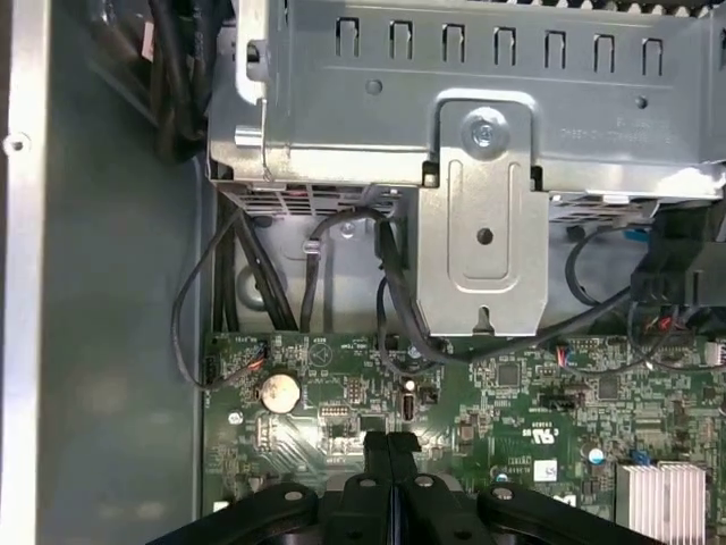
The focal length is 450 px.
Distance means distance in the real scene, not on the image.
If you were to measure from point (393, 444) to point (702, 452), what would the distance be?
0.23 metres

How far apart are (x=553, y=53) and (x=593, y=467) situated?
0.22 meters

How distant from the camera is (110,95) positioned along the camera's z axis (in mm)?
128

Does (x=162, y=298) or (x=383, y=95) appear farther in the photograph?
(x=162, y=298)

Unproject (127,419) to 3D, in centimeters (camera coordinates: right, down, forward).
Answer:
(-7.7, 4.6, 14.8)

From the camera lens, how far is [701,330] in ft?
0.85

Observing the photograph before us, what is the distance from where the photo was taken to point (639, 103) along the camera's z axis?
0.552 feet

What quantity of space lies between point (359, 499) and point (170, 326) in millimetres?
124

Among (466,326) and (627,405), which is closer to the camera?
(466,326)

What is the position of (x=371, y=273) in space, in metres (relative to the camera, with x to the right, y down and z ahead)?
(0.006, -0.003, 0.257)

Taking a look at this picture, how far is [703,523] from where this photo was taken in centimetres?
24.8

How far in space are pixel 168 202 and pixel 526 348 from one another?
0.20 metres

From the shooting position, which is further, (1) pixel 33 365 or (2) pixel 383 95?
(2) pixel 383 95

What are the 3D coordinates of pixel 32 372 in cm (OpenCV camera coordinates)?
(-6.3, 1.8, 8.6)

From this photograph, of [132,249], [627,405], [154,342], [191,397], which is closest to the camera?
[132,249]

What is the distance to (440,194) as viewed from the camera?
16.1cm

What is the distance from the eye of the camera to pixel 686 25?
17.0cm

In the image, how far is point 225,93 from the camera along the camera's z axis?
0.515ft

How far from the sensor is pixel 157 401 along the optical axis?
17.8 centimetres

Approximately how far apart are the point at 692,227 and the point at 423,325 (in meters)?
0.12

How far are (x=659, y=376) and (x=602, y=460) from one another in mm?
58

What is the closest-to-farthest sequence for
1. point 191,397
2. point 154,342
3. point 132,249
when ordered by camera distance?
point 132,249
point 154,342
point 191,397

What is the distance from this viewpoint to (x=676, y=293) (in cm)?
18.0
